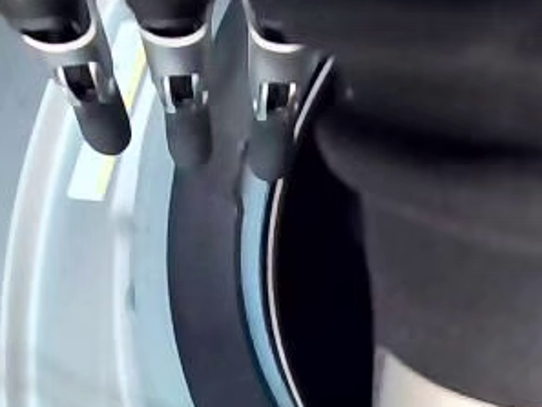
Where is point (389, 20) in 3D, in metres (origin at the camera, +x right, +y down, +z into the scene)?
(0.009, -0.014, 0.044)

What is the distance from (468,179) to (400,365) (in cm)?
1.8

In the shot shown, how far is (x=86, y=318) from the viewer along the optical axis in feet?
0.640

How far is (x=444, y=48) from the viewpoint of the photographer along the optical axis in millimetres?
44

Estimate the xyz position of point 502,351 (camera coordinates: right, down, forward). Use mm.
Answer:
(17, 11, 40)

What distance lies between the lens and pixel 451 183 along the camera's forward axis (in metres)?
0.046

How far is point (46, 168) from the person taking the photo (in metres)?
0.235

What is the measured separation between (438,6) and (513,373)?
28mm

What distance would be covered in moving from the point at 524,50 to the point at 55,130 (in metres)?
0.227

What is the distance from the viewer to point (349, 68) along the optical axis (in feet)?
0.157

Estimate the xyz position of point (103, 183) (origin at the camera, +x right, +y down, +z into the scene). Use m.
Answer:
(-0.065, -0.007, 0.214)

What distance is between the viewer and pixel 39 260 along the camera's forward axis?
0.719 ft

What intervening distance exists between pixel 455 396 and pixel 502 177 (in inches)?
0.72

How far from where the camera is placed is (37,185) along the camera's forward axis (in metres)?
0.235

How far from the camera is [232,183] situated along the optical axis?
0.159 metres

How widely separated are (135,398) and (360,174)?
15.0cm

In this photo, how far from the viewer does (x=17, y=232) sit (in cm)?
23.2
